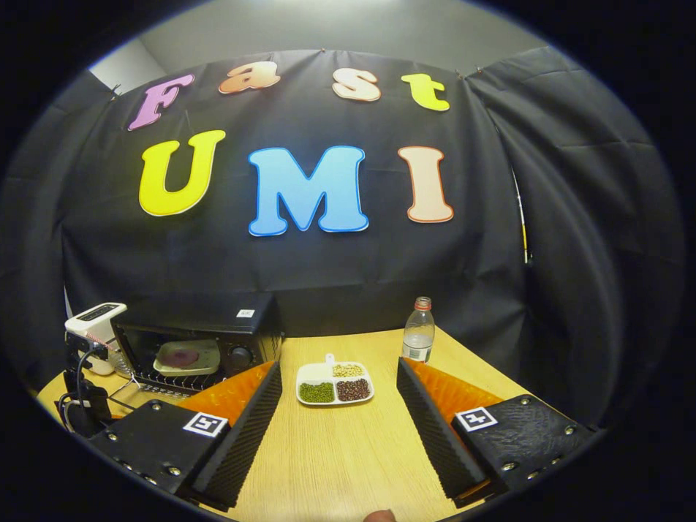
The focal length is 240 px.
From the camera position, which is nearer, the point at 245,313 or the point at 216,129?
the point at 245,313

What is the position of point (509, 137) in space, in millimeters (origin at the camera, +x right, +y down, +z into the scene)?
(665, -574, 653)

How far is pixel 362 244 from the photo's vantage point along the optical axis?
0.66 meters

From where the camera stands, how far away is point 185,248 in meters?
0.57

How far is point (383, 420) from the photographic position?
310 millimetres

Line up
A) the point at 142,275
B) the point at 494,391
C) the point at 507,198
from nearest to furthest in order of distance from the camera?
1. the point at 494,391
2. the point at 142,275
3. the point at 507,198

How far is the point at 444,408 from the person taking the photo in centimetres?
8.0

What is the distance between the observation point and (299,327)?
654 millimetres

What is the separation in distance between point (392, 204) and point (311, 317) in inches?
17.53

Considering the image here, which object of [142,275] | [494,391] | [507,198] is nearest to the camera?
[494,391]

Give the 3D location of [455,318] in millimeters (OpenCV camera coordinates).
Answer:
(380, 224, 737)

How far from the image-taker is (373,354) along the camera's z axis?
0.56 metres

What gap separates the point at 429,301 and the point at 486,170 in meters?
0.67

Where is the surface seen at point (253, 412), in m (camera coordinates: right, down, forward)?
(-0.042, 0.079, 0.080)

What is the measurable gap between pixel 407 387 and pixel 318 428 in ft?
0.98

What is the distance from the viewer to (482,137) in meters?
0.70

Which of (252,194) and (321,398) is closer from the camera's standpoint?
(321,398)

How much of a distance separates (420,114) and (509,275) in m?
0.75

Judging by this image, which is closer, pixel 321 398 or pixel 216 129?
pixel 321 398

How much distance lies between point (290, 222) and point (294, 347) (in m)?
0.40

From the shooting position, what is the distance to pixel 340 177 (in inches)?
24.96

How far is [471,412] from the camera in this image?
0.07 metres

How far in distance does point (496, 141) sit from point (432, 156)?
359 mm
